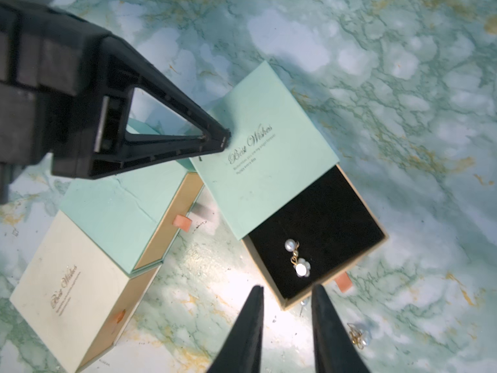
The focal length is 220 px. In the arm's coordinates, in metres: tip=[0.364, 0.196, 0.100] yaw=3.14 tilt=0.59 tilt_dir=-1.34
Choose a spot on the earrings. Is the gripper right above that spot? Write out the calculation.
Earrings: at (298, 259)
Going straight down, the gripper lands at: (295, 259)
Gap right in the image ≈ 0.002 m
Gap up in the image ≈ 0.000 m
Image right, in the arm's axes = (cos(yaw), sin(yaw)) = (cos(3.14), sin(3.14)) = (-1.000, 0.002)
Image up, in the arm's axes = (-sin(yaw), cos(yaw)) = (-0.002, -1.000)
Move = gap right × image right + gap up × image up = 0.002 × (-1.000, 0.002) + 0.000 × (-0.002, -1.000) = (-0.002, 0.000) m
Goal = tip + move = (0.364, 0.196) + (-0.002, 0.000) = (0.362, 0.196) m
Distance to move = √((-0.002)² + 0.000²) = 0.002 m
Lined up (within 0.02 m)? 0.002 < 0.02, so yes
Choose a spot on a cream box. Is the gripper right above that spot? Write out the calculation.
Cream box: at (69, 287)
Going straight down, the gripper lands at: (295, 259)
Gap right in the image ≈ -0.191 m
Gap up in the image ≈ -0.030 m
Image right, in the arm's axes = (cos(yaw), sin(yaw)) = (cos(3.14), sin(3.14)) = (-1.000, 0.002)
Image up, in the arm's axes = (-sin(yaw), cos(yaw)) = (-0.002, -1.000)
Move = gap right × image right + gap up × image up = -0.191 × (-1.000, 0.002) + (-0.030) × (-0.002, -1.000) = (0.191, 0.030) m
Goal = tip + move = (0.364, 0.196) + (0.191, 0.030) = (0.555, 0.226) m
Distance to move = √(0.191² + 0.030²) = 0.193 m
Lined up (within 0.02 m)? 0.193 ≥ 0.02, so no
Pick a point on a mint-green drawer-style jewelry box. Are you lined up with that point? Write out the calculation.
Mint-green drawer-style jewelry box: at (268, 145)
Going straight down, the gripper lands at: (295, 259)
Gap right in the image ≈ -0.019 m
Gap up in the image ≈ 0.076 m
Image right, in the arm's axes = (cos(yaw), sin(yaw)) = (cos(3.14), sin(3.14)) = (-1.000, 0.002)
Image up, in the arm's axes = (-sin(yaw), cos(yaw)) = (-0.002, -1.000)
Move = gap right × image right + gap up × image up = -0.019 × (-1.000, 0.002) + 0.076 × (-0.002, -1.000) = (0.019, -0.076) m
Goal = tip + move = (0.364, 0.196) + (0.019, -0.076) = (0.383, 0.120) m
Distance to move = √(0.019² + (-0.076)²) = 0.078 m
Lined up (within 0.02 m)? 0.078 ≥ 0.02, so no
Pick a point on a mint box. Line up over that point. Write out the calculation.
Mint box: at (119, 216)
Going straight down, the gripper lands at: (295, 259)
Gap right in the image ≈ -0.144 m
Gap up in the image ≈ 0.026 m
Image right, in the arm's axes = (cos(yaw), sin(yaw)) = (cos(3.14), sin(3.14)) = (-1.000, 0.002)
Image up, in the arm's axes = (-sin(yaw), cos(yaw)) = (-0.002, -1.000)
Move = gap right × image right + gap up × image up = -0.144 × (-1.000, 0.002) + 0.026 × (-0.002, -1.000) = (0.144, -0.026) m
Goal = tip + move = (0.364, 0.196) + (0.144, -0.026) = (0.508, 0.170) m
Distance to move = √(0.144² + (-0.026)²) = 0.146 m
Lined up to begin with (within 0.02 m)? 0.146 ≥ 0.02, so no
